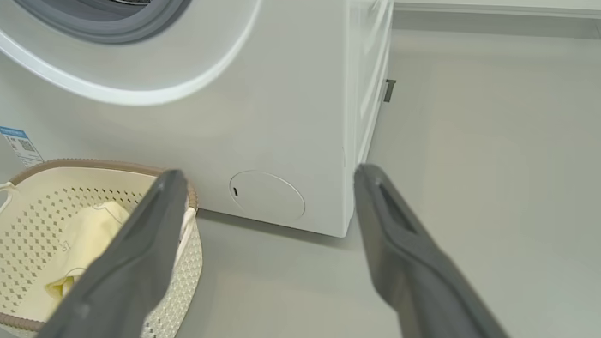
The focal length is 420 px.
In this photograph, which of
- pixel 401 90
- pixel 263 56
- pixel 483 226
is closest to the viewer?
pixel 263 56

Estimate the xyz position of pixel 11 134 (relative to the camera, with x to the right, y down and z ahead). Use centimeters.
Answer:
(-46.1, -5.4, 64.8)

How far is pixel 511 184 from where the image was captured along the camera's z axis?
66.9 cm

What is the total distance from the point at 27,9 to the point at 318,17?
36.0cm

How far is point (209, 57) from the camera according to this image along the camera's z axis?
446 millimetres

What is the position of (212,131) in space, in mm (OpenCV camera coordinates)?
(-106, -44, 506)

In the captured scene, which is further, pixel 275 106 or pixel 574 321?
pixel 574 321

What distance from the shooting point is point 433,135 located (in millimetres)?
755

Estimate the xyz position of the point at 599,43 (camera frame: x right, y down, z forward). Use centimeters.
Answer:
(63.4, -26.7, 91.8)

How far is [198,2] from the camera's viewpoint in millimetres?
404

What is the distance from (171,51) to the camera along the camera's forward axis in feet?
1.50

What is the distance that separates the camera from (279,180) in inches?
21.09

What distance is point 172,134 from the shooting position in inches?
20.84

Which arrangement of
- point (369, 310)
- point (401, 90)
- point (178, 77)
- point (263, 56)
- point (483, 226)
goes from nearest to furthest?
point (263, 56)
point (178, 77)
point (369, 310)
point (483, 226)
point (401, 90)

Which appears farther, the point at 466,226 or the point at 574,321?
the point at 466,226

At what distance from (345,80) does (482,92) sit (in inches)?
20.77

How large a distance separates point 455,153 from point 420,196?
11.5 centimetres

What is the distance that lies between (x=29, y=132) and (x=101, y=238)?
10.25 inches

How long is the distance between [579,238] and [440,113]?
0.975ft

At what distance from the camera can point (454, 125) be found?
771mm

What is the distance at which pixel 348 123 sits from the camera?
452mm

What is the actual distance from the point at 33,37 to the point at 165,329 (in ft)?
1.28
